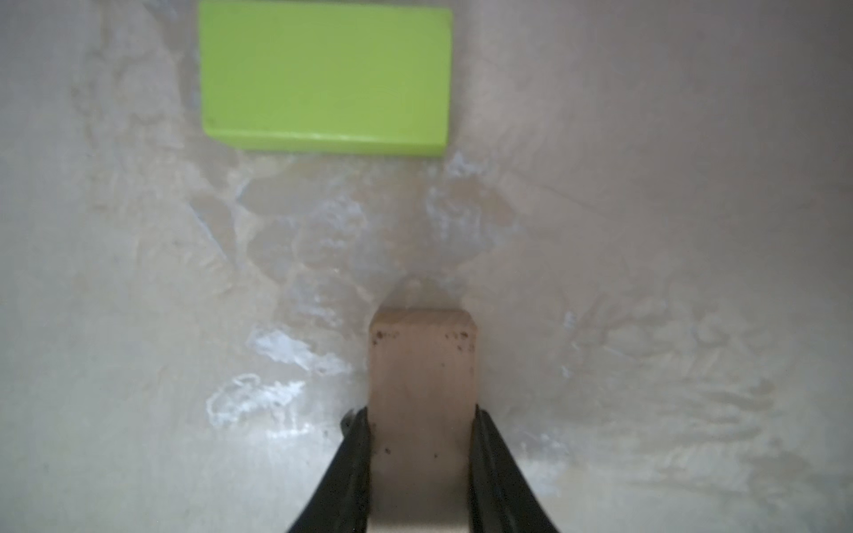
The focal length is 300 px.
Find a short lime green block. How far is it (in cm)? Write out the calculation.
Position in the image: (321, 76)
Edges: (200, 73), (450, 81)
Size in the image = √((450 - 200)² + (81 - 73)²) = 250 px
Actual size ≈ 6.1 cm
Depth = focal length × actual size / size in the image = 300 × 6.1 / 250 = 7.3 cm
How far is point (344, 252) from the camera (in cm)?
9.1
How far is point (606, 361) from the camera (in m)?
0.097
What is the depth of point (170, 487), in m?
0.103
